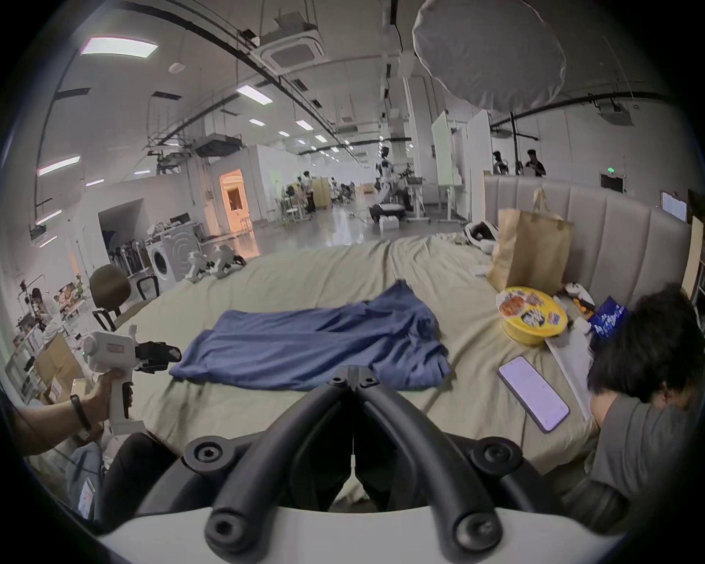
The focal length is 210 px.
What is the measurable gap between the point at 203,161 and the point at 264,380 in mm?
8653

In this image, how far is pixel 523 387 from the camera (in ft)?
0.84

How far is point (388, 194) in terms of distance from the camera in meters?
4.02

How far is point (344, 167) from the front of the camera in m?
6.47

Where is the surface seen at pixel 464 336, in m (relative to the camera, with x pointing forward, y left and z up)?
(0.411, -0.247, -0.119)

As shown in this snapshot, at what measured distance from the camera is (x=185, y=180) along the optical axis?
5.23 meters

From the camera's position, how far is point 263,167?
6031 millimetres

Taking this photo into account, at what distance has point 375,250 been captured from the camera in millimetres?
1010

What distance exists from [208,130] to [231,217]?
339.6 cm

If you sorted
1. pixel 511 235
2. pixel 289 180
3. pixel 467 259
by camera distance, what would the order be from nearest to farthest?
pixel 511 235 → pixel 467 259 → pixel 289 180

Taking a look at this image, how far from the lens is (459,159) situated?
315.1 centimetres

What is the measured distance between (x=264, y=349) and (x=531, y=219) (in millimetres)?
743

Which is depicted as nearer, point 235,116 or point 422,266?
point 422,266

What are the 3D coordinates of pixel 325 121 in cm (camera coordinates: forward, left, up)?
(590.4, 95.2, 564.5)

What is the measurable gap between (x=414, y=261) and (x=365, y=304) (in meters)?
0.38

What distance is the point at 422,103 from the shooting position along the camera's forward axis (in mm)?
4204

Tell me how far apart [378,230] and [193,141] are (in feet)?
22.63

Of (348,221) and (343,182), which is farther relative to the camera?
(343,182)

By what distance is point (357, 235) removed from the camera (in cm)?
358.8

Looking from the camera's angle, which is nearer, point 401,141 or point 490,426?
point 490,426

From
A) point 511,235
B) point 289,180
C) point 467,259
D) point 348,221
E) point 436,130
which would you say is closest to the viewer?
point 511,235

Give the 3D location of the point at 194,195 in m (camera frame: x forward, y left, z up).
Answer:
(5.608, 5.587, 3.077)

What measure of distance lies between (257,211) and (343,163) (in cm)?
338.3
